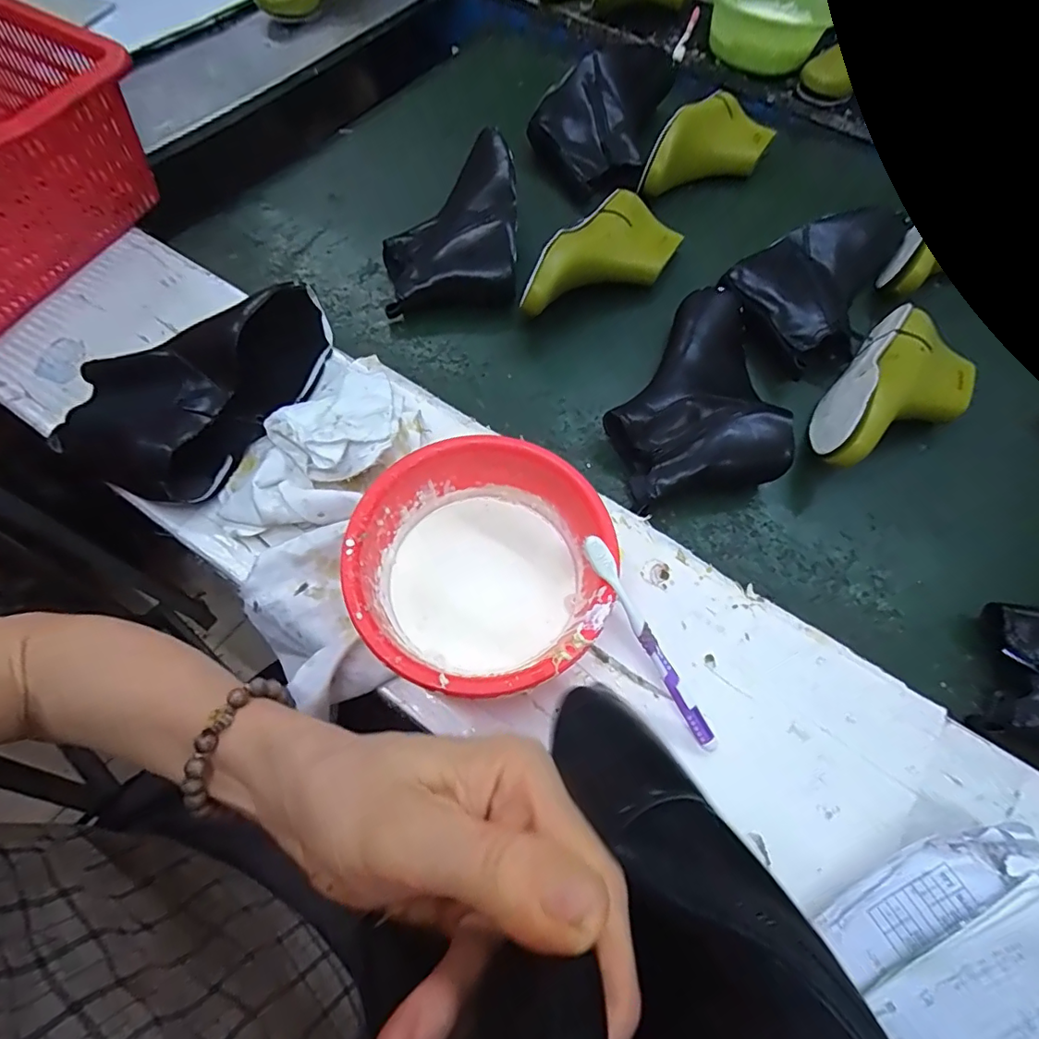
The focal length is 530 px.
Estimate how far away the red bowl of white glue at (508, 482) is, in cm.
41.0
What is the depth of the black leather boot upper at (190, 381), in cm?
47.2
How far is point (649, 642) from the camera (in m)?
0.37
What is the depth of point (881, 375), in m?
0.48
